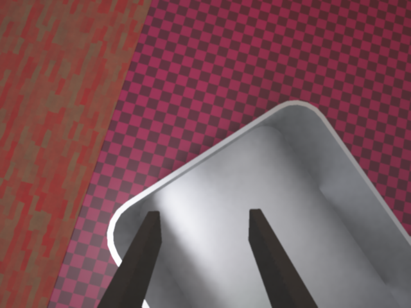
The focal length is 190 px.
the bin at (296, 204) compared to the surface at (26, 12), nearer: The bin at (296, 204)
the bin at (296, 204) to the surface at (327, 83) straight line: 157 mm
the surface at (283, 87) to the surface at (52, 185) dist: 967 mm
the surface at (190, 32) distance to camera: 245 mm
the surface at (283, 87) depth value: 243 mm
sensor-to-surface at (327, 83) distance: 246 mm
